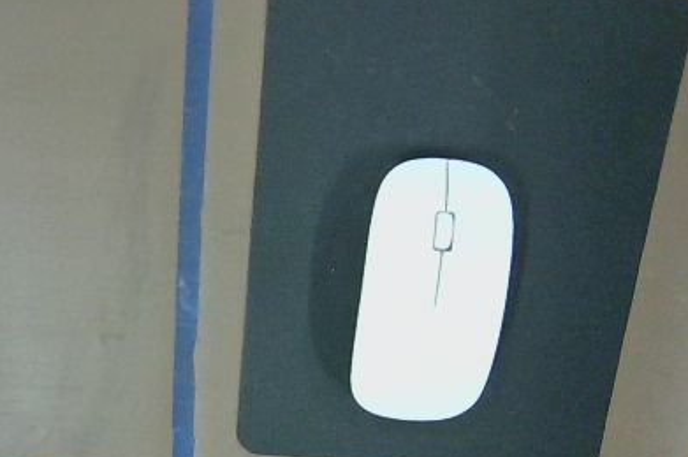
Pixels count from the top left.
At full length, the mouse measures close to 111 mm.
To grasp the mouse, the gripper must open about 58 mm.
